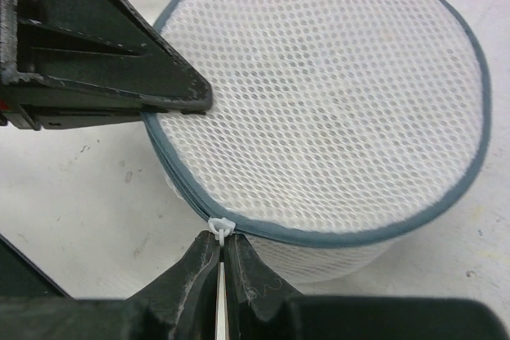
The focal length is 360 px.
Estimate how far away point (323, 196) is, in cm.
14.7
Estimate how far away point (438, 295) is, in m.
0.24
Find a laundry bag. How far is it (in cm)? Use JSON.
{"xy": [333, 151], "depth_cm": 15.4}
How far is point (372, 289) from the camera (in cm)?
24.6
